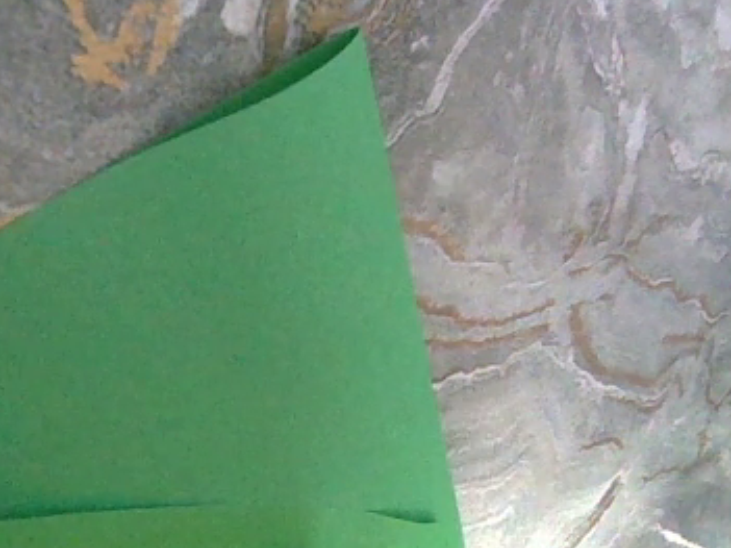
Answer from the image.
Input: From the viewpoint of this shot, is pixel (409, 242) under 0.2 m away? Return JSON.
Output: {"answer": true}
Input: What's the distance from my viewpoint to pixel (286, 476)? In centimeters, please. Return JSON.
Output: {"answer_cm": 8.2}
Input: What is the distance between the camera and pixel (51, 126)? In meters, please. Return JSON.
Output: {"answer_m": 0.056}
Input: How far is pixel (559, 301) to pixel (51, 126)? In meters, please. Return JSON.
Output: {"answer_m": 0.082}
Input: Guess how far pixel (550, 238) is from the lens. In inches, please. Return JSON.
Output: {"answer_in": 4.5}
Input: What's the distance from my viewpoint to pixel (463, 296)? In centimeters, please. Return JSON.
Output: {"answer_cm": 10.1}
